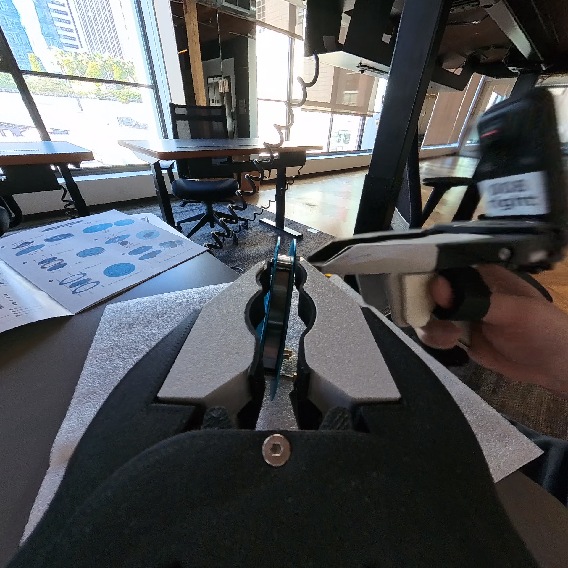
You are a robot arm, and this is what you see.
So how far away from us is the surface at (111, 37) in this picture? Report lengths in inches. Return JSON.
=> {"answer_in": 95}
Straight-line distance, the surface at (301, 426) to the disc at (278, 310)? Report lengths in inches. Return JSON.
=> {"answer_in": 4}
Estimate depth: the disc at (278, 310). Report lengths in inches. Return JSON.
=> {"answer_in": 5}
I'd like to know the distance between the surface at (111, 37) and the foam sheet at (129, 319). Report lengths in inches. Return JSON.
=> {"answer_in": 144}
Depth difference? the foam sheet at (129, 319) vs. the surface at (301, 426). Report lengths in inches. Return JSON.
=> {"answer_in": 3}
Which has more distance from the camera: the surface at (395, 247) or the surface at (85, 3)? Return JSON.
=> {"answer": "surface at (85, 3)"}
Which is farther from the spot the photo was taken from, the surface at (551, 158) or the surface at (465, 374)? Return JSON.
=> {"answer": "surface at (465, 374)"}
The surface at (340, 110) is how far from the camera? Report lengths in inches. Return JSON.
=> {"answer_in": 183}
